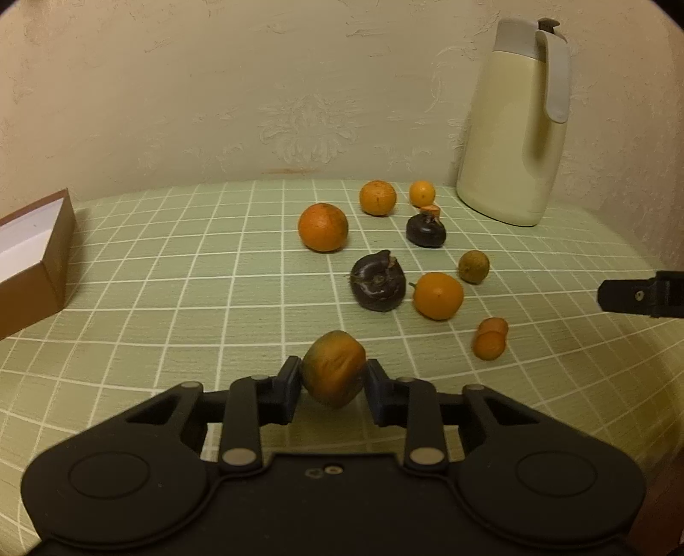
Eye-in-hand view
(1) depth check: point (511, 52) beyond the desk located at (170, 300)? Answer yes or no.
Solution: yes
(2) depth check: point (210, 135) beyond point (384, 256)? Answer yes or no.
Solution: yes
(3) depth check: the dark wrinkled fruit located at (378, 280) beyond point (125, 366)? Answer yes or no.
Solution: yes
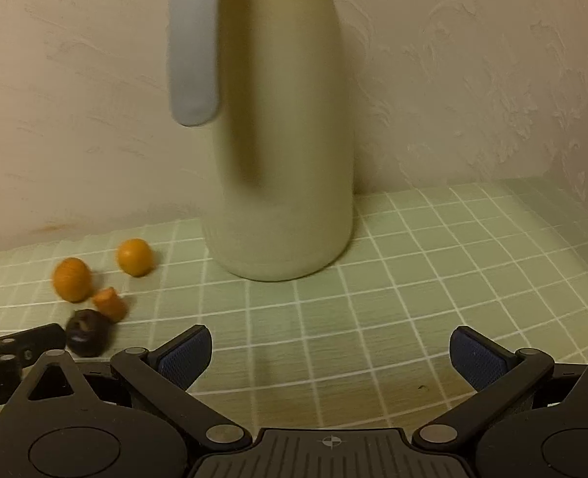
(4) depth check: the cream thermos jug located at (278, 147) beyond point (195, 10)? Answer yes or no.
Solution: yes
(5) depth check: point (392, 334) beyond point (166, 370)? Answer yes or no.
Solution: yes
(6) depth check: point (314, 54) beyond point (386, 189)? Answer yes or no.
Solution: no
